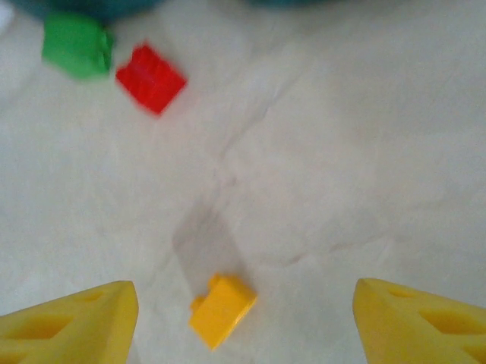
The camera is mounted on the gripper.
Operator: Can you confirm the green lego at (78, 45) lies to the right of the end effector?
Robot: Nope
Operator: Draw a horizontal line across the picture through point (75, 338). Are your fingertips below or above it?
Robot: Above
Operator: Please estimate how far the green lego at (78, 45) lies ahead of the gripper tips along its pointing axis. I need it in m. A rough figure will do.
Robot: 0.15 m
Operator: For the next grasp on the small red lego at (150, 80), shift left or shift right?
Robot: Left
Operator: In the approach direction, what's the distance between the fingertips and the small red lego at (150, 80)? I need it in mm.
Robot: 118 mm
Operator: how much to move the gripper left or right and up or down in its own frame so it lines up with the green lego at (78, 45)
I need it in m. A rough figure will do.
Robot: Left 0.11 m / up 0.07 m
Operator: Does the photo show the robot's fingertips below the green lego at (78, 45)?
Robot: Yep
